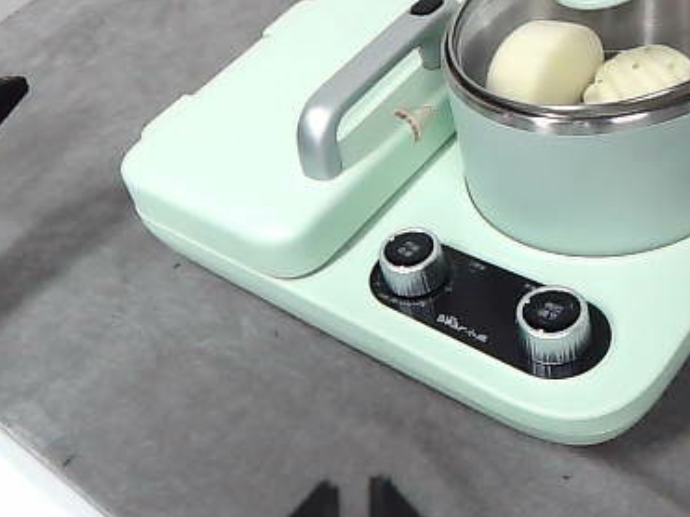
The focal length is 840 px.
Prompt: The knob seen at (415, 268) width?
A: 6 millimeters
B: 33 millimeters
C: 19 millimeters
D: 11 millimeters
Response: B: 33 millimeters

